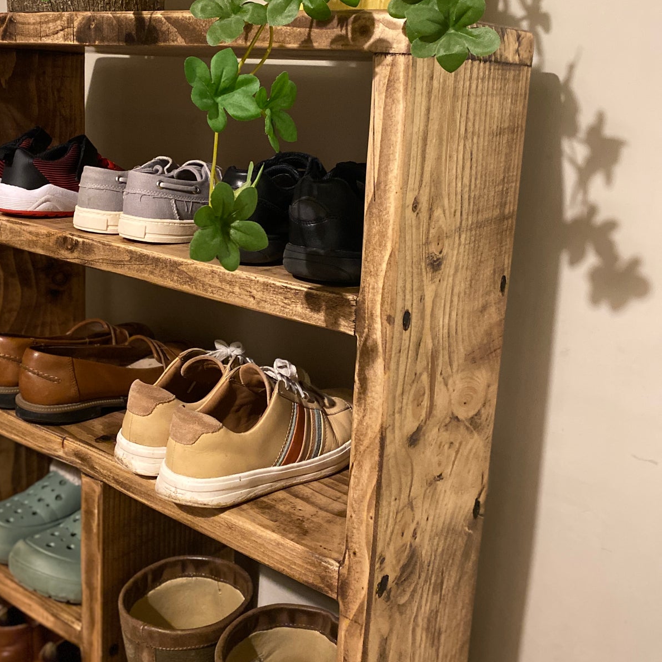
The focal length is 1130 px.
Checking: how far is the brown leather loafer located at (18, 345) from the tan canvas sneaker located at (255, 437), in cm? Digits only.
35
how far away is the brown leather loafer located at (18, 345) from the camera in this shot
In cm, please. Digits only.
131
distance from camera to the wooden log slice located at (81, 1), in cm? Digits only.
116
Work out how far the tan canvas sneaker located at (255, 437) is from the camera's viewpoint. In cm, please. Digits only.
110
